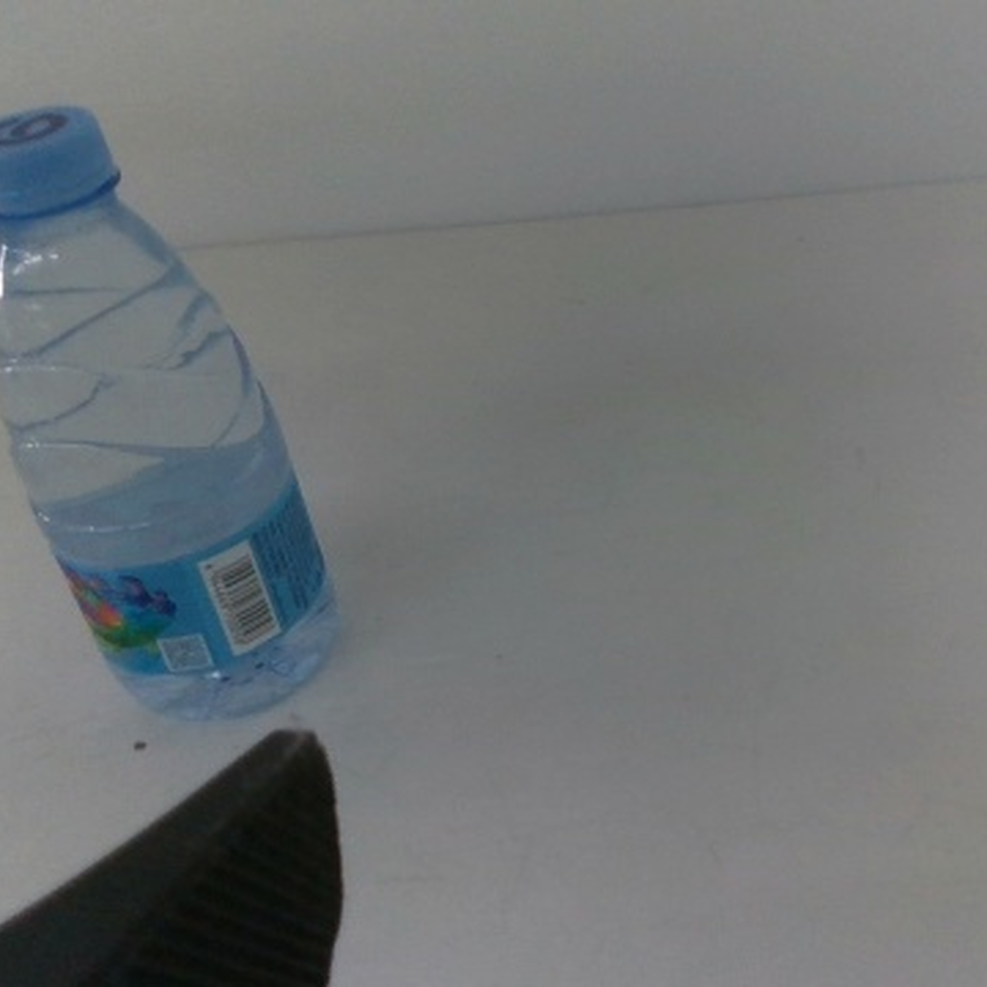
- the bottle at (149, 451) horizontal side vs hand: Left.
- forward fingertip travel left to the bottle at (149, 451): 189 mm.
